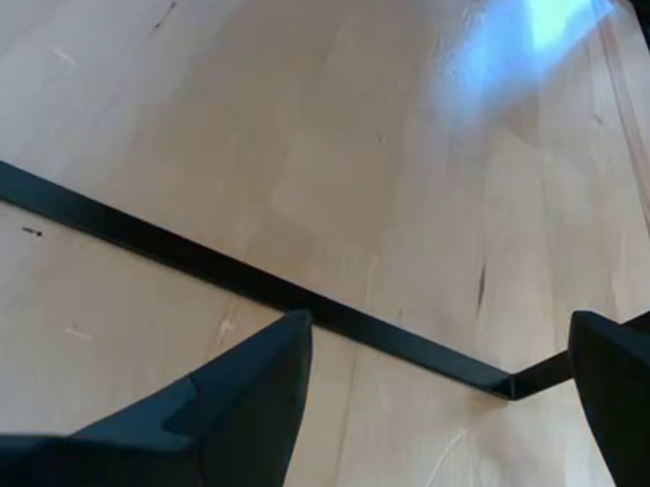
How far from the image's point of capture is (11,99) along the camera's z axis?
0.168m

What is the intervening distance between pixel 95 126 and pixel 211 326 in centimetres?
7.6

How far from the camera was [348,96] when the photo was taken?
0.246 meters

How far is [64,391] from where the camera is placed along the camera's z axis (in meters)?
0.135

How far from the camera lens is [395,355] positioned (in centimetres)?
18.3

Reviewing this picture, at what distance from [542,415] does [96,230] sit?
172 millimetres

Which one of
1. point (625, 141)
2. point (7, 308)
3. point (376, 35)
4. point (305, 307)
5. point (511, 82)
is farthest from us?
point (625, 141)

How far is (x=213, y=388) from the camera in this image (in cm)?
7.2

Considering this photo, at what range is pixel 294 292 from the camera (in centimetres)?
17.9

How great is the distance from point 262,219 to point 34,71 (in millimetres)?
85

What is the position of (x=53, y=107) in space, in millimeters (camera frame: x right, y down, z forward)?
(-84, -43, 173)

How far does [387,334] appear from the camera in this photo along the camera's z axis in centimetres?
18.7

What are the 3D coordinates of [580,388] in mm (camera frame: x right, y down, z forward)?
(50, 28, 95)

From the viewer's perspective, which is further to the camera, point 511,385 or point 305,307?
point 511,385

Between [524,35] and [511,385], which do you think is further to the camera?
[524,35]

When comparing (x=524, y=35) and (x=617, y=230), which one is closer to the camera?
(x=617, y=230)

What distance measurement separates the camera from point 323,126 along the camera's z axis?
226mm

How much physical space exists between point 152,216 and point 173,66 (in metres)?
0.069

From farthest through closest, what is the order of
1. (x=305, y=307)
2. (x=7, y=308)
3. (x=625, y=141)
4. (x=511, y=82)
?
(x=625, y=141) > (x=511, y=82) > (x=305, y=307) > (x=7, y=308)

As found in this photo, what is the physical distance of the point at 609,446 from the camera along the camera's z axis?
0.084 m

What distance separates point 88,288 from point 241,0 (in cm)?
15.9

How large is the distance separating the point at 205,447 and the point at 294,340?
3.2 centimetres

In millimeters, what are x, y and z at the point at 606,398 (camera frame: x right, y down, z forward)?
(49, 27, 85)
